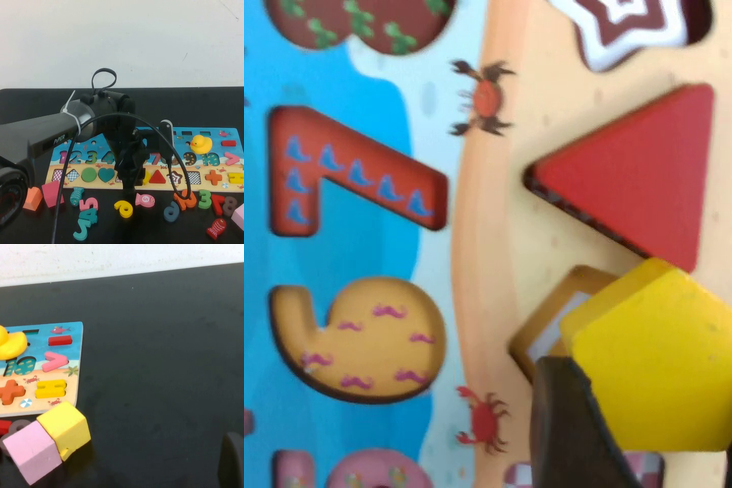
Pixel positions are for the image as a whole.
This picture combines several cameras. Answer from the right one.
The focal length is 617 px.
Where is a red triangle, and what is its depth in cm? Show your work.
Pixel: (644, 183)
Edge pixels: (538, 160), (705, 179)
Span in the image = √((705 − 538)² + (179 − 160)²) = 168 px
Real span ≈ 3.2 cm
Depth = focal length × real span ÷ span in the image = 617 × 3.2 ÷ 168 = 11.8 cm
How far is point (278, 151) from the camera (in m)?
0.130
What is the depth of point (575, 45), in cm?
12.1
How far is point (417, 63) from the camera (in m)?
0.124
